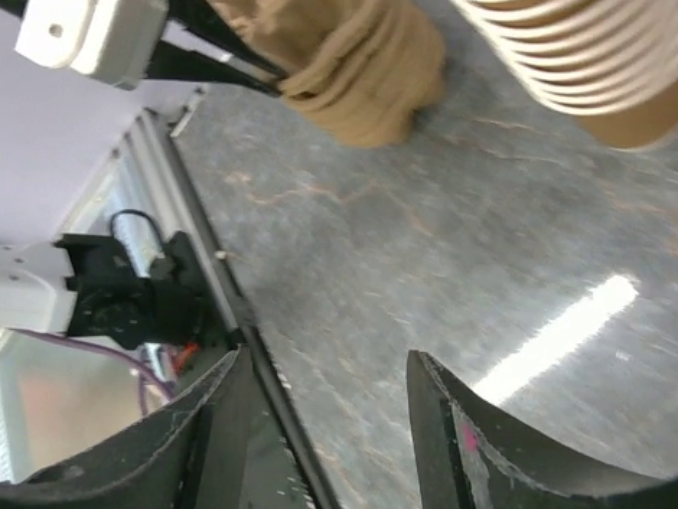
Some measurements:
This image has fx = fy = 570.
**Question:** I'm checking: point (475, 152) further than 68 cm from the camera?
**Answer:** no

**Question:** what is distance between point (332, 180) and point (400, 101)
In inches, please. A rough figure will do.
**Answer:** 5 in

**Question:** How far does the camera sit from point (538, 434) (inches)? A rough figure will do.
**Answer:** 4 in

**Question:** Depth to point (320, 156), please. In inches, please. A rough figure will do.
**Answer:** 21 in

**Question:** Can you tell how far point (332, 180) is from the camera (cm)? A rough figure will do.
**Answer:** 51 cm

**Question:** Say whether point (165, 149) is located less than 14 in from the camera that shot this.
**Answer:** no

